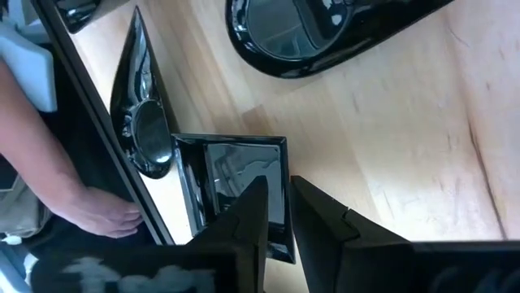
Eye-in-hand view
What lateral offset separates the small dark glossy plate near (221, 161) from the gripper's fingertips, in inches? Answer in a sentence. Measured left/right from the fingertips, the small dark glossy plate near (221, 161) sits 1.1 inches to the left.
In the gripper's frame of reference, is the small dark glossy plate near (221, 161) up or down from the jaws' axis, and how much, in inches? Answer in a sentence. The TCP, moving up or down in the tool frame to center on the small dark glossy plate near (221, 161), needs to go 0.1 inches up.
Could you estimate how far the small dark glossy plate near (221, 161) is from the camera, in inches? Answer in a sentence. The z-distance from the camera to the small dark glossy plate near (221, 161) is 5.2 inches.
